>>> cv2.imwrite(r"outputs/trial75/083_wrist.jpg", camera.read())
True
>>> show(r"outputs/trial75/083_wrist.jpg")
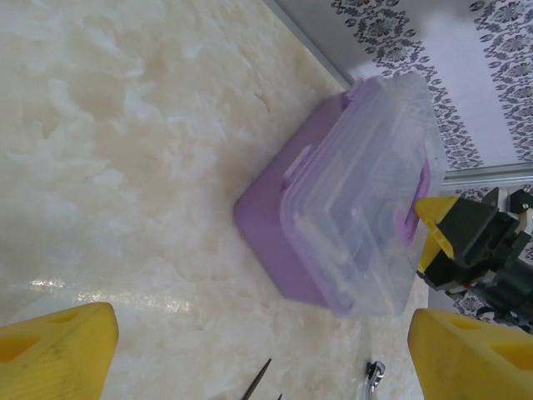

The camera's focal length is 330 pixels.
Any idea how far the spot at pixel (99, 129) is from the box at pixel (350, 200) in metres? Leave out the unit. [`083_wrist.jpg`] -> 0.21
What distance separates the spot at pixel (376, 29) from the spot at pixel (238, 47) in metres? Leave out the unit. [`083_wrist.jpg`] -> 0.22
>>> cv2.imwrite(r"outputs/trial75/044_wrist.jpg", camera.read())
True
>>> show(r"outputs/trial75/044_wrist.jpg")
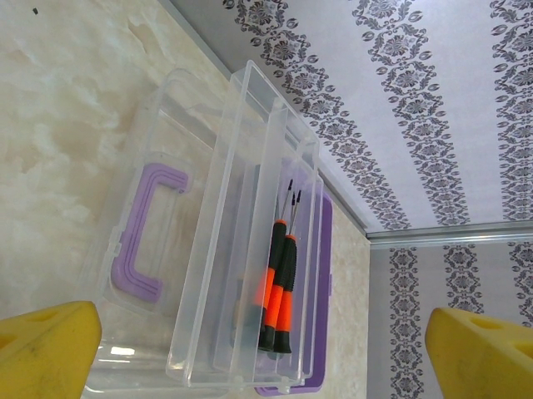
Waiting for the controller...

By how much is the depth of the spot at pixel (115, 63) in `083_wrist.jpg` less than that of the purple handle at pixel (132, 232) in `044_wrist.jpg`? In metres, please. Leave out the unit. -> 0.05
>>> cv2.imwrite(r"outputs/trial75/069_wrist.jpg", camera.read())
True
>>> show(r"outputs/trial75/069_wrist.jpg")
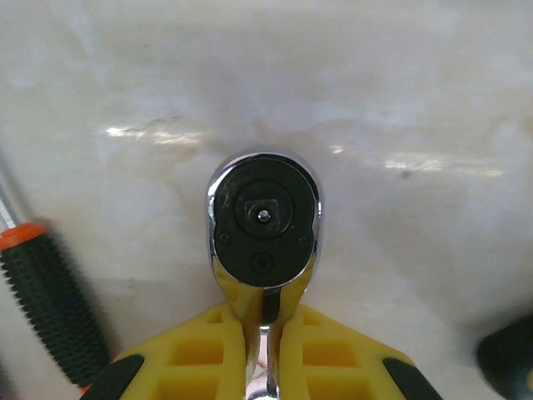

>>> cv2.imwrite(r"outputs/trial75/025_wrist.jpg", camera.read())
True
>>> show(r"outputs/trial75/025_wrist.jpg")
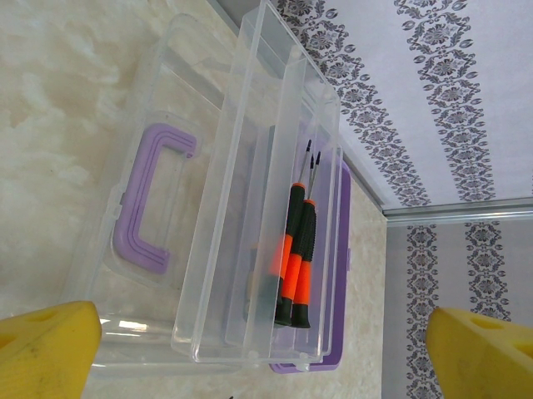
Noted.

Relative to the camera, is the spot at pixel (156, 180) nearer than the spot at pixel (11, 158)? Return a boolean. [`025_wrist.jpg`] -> False
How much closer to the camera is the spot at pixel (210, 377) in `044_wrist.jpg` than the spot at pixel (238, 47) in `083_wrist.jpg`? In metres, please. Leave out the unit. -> 0.15
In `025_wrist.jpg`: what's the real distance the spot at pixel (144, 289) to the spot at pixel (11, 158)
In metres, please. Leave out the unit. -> 0.13
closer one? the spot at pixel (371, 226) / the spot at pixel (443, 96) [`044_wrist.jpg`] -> spot at pixel (443, 96)
